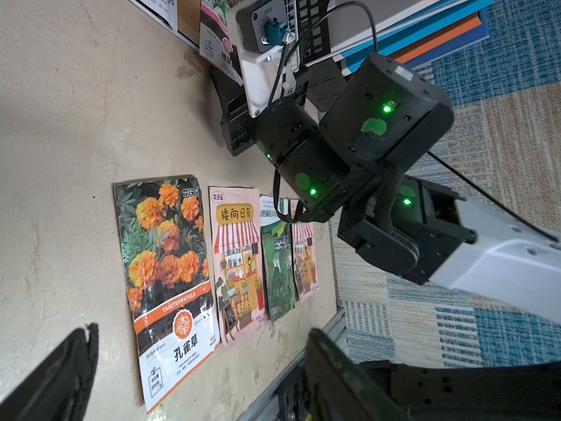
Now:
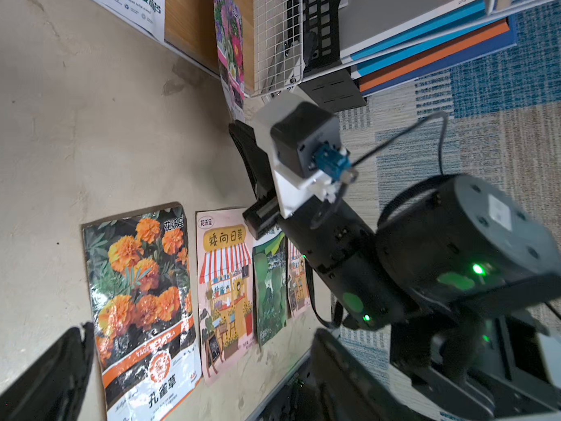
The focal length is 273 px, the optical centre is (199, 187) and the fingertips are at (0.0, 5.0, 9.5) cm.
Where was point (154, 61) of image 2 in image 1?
[169, 48]
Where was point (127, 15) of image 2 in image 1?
[147, 3]
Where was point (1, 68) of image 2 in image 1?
[46, 40]
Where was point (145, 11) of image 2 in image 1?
[161, 1]
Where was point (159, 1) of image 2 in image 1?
out of view
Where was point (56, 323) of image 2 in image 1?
[94, 268]
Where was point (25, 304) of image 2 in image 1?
[68, 247]
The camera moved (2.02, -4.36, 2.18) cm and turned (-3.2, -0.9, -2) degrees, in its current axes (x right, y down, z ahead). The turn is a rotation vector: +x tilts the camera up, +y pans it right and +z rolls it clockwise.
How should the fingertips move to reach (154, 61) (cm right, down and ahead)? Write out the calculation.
Match in image 1: (169, 48)
Lens distortion: small
With the camera's turn undone = (169, 48) rotated by (3.2, 0.9, 2) degrees = (178, 28)
Parallax in y = 28 - 61 = -33 px
Pixels from centre = 28 - 187 = -159 px
Depth = (focal length · move down - pixels from centre · move ahead) / parallax = (273 · (-4.36) - (-159) · 2.18) / (-33) = (-1190.28 - (-346.62)) / (-33) = -843.66 / (-33) = 25.6 cm
Right of the camera ≈ -4.2 cm
Down from the camera ≈ -11.0 cm
Offset = (right, down, depth) - fingertips = (-4.2, -11.0, 25.6) - (0.0, 5.0, 9.5) = (-4.2, -16.0, 16.1) cm
If I closed now, would that point be between the fingertips? no
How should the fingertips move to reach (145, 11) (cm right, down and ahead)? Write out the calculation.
Match in image 1: (161, 1)
Lens distortion: small, but non-square pixels can throw off triangulation
Depth ≈ 24.3 cm
Right of the camera ≈ -4.8 cm
Down from the camera ≈ -14.7 cm
Offset = (right, down, depth) - fingertips = (-4.8, -14.7, 24.3) - (0.0, 5.0, 9.5) = (-4.8, -19.7, 14.8) cm
If I closed now, would that point be between the fingertips? no
